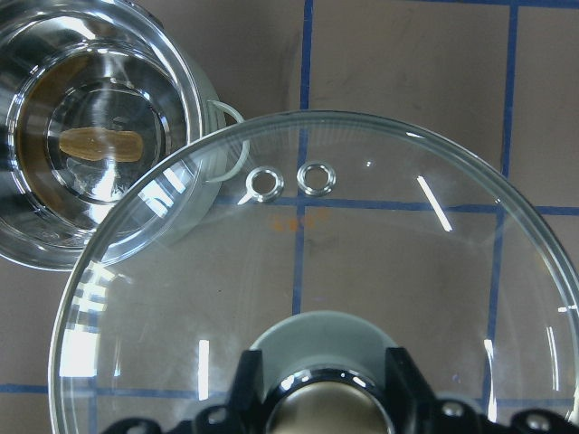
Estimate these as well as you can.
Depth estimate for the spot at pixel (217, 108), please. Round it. About 37 cm.
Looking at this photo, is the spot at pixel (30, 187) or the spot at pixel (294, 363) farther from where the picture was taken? The spot at pixel (30, 187).
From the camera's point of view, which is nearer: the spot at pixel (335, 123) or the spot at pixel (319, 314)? The spot at pixel (319, 314).
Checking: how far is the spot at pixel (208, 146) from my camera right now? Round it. About 20 cm.
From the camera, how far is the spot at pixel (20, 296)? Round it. About 49 cm.
